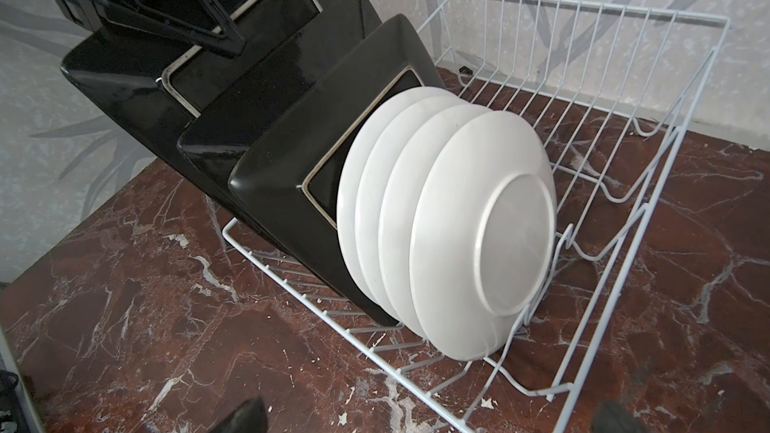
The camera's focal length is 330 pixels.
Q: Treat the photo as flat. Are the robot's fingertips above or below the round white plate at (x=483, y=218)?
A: below
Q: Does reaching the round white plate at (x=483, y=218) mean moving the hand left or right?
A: right
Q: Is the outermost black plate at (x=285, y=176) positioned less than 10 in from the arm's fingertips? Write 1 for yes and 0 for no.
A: 1
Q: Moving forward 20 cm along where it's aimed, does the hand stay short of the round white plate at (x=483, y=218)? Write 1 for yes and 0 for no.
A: 0
